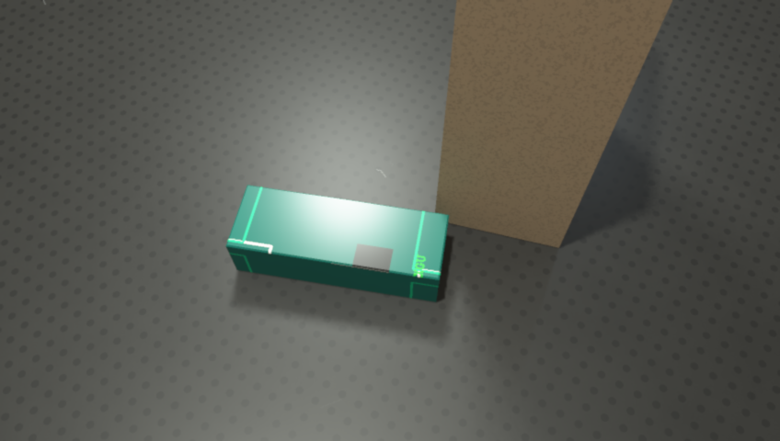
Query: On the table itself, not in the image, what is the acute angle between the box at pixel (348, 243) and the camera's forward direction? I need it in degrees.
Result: About 79°.
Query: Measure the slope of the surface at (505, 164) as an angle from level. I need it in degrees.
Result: About 90°.
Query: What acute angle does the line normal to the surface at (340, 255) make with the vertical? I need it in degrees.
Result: About 0°.
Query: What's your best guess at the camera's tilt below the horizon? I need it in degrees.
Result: About 59°.
